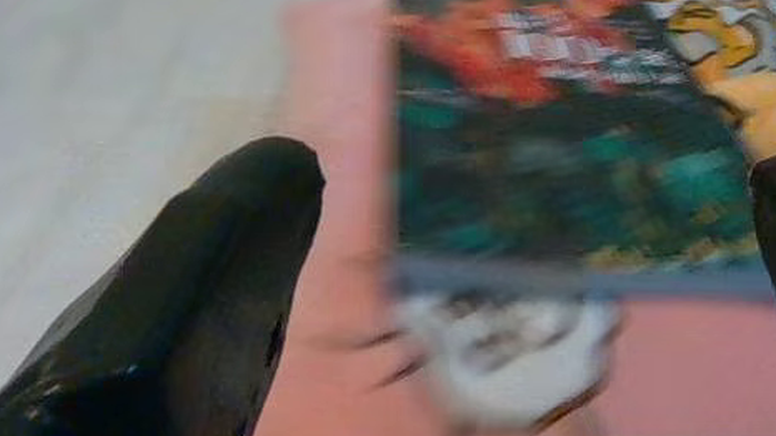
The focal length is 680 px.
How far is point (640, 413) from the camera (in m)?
0.185
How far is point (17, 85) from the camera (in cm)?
48.5
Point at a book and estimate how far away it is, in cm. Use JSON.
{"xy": [567, 163], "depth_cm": 24.1}
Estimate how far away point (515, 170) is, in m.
0.234
